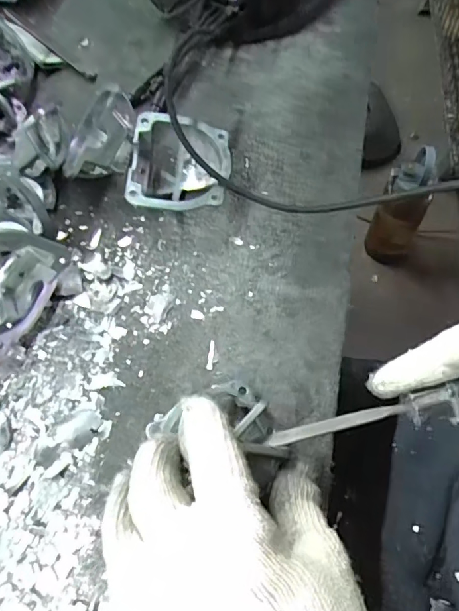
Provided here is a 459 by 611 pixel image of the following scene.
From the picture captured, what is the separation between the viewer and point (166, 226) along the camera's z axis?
38.6cm

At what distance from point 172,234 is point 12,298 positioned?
132 mm

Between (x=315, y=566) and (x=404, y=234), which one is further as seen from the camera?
(x=404, y=234)

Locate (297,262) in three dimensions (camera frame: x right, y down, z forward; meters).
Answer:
(0.054, -0.034, 0.365)

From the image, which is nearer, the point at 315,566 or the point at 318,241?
the point at 315,566

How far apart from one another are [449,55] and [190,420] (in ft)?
6.912

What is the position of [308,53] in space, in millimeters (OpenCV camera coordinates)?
(83, -265, 482)

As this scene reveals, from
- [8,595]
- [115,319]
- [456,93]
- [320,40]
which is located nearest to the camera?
[8,595]

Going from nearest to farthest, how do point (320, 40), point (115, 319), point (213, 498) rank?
point (213, 498) → point (115, 319) → point (320, 40)

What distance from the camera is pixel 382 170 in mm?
1578

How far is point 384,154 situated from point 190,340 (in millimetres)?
1358

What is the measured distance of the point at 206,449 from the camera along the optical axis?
234 millimetres

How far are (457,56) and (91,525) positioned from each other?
194.7 cm

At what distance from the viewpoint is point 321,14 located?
0.502 m

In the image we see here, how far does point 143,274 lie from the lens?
0.366m

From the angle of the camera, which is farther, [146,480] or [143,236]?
[143,236]

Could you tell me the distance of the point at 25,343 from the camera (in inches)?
13.44

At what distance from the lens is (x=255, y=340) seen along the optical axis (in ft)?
1.100

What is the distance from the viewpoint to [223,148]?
1.221 feet

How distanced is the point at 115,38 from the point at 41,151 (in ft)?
0.748

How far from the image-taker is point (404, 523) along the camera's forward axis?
14.02 inches

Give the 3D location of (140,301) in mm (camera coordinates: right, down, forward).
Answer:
(-68, -3, 353)

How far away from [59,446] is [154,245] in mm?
170
